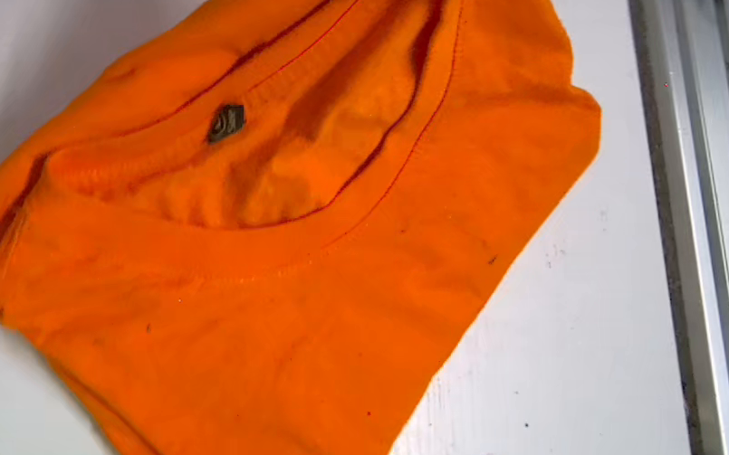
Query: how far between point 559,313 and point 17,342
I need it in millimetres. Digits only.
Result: 266
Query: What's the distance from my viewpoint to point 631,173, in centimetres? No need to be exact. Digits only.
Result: 40
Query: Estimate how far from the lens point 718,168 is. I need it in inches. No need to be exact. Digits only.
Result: 17
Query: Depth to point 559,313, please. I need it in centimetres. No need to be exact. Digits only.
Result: 36
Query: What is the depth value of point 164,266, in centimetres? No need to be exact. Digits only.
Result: 25
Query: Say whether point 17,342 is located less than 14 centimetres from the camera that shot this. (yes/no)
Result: No
